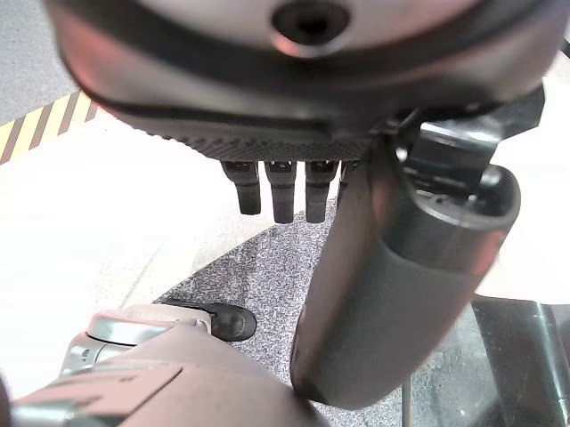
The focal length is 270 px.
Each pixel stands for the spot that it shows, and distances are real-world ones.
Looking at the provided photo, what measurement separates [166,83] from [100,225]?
640mm

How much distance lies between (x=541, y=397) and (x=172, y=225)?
67.9cm

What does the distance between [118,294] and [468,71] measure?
657mm

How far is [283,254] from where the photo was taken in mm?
637

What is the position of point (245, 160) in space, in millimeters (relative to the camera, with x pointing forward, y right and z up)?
(94, -19, 22)

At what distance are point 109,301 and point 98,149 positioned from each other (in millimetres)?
326

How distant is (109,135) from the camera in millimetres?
605

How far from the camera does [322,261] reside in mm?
81

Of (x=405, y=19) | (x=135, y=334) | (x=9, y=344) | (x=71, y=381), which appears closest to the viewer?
(x=405, y=19)

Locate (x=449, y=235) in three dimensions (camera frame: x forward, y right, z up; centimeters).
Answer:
(5.0, 2.8, -0.2)

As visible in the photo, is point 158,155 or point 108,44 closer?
point 108,44

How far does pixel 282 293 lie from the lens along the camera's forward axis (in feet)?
2.026

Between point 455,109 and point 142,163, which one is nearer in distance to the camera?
point 455,109

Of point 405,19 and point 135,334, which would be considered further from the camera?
point 135,334

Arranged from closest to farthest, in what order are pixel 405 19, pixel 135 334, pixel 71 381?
pixel 405 19, pixel 71 381, pixel 135 334

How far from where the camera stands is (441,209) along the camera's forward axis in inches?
1.98

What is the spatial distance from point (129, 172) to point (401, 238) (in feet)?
2.236

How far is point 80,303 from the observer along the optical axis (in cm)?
52.7

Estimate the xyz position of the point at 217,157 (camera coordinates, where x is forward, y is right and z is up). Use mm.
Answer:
(89, -27, 22)

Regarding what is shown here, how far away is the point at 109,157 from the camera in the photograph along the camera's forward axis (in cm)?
59.5

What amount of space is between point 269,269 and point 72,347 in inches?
16.05

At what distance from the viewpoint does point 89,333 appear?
0.796 ft

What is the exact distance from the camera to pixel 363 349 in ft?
0.227
